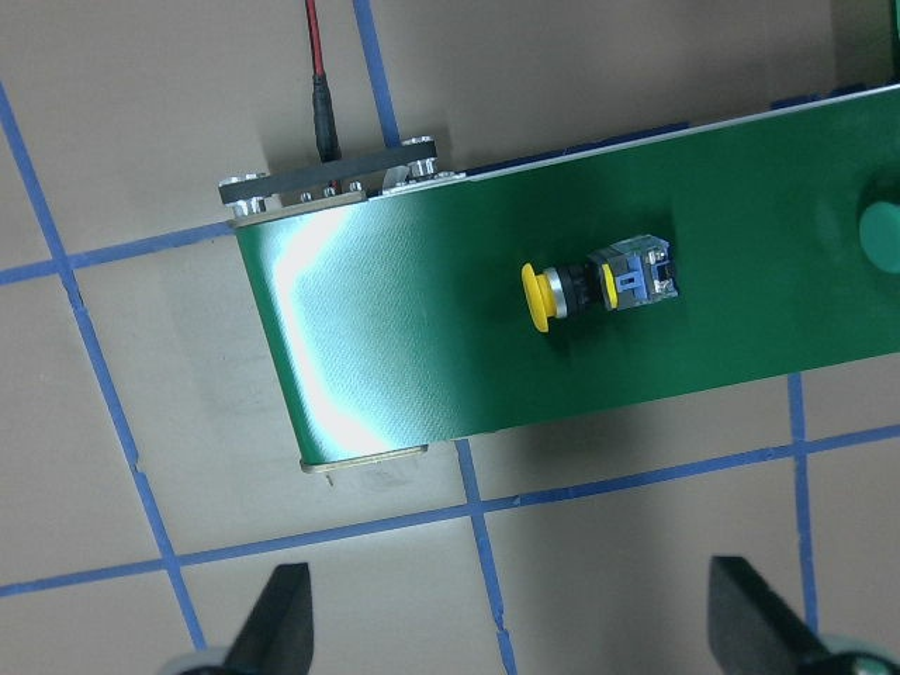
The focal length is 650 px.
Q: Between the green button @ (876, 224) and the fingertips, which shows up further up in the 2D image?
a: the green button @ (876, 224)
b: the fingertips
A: a: the green button @ (876, 224)
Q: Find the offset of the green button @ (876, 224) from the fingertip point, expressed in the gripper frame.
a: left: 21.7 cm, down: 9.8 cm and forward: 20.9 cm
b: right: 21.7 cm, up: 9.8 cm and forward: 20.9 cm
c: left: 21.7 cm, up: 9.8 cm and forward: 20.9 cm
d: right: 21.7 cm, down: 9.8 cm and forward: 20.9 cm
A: b: right: 21.7 cm, up: 9.8 cm and forward: 20.9 cm
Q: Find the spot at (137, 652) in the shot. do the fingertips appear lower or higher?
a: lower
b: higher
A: b: higher
